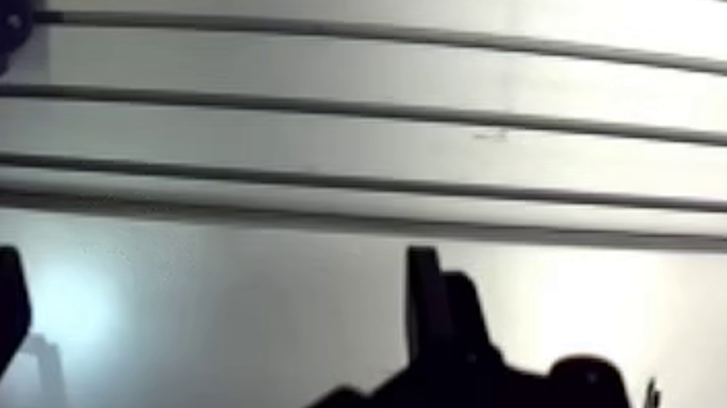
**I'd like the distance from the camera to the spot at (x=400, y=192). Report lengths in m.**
Around 0.519 metres.

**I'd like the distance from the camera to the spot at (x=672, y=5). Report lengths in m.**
Around 0.465 metres.

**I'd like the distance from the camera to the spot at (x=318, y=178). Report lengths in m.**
Around 0.517 metres.

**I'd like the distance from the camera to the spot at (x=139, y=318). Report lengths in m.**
Around 0.541 metres.

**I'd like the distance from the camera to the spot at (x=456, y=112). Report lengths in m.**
Around 0.501 metres.

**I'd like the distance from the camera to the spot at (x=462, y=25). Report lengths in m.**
Around 0.472 metres.

